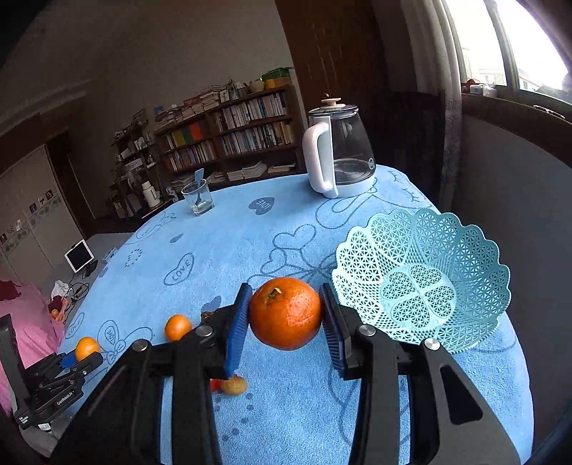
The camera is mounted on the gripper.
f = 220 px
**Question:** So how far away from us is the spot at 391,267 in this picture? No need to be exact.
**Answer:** Approximately 27 centimeters.

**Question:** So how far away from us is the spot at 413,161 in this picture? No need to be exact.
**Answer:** Approximately 115 centimeters.

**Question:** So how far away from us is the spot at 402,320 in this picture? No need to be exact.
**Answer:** Approximately 21 centimeters.

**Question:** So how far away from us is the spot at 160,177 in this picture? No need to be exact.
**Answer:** Approximately 223 centimeters.

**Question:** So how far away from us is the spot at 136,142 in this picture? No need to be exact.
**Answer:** Approximately 228 centimeters.

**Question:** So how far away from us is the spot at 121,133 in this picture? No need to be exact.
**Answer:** Approximately 225 centimeters.

